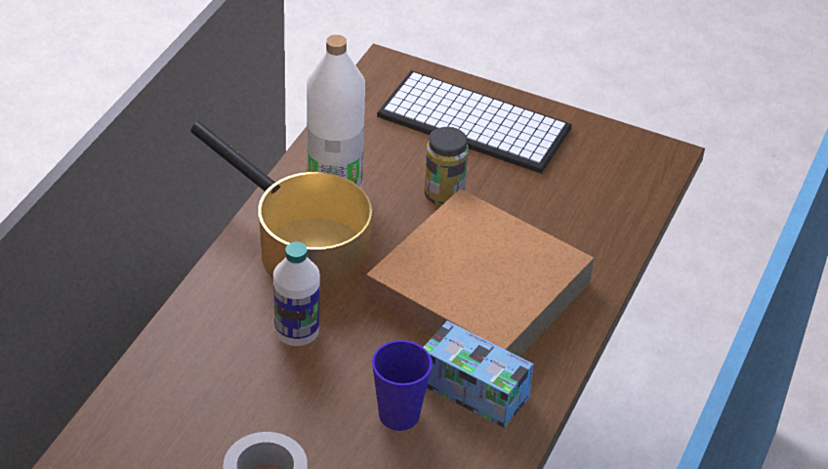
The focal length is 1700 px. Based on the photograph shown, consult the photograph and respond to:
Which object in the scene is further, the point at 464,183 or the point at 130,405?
the point at 464,183

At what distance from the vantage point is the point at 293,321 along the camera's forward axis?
96.09 inches

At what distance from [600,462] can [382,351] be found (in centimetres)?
92.7

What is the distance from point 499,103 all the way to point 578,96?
3.506 ft

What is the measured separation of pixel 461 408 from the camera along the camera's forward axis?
2402 mm

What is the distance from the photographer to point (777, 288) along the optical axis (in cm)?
204.6

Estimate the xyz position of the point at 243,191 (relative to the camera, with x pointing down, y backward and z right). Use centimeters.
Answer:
(-7.9, -316.3, -31.8)

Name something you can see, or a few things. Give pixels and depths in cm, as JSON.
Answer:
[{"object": "cup", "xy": [400, 382], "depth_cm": 238.5}, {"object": "box", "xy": [477, 374], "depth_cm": 235.2}]

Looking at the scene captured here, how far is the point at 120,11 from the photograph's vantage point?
407.3 centimetres

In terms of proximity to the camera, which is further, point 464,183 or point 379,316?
point 464,183

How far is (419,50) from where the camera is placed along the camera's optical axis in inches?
157.93

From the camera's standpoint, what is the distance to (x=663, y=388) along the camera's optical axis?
3.273m

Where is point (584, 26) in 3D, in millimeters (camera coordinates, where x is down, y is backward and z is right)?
(-502, -4106, 412)

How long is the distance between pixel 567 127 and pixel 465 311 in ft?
1.666

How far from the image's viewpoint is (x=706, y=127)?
3.849m

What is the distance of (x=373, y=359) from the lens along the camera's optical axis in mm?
2315

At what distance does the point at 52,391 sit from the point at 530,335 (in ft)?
2.566

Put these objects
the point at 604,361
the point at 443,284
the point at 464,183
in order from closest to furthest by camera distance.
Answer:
the point at 443,284
the point at 464,183
the point at 604,361
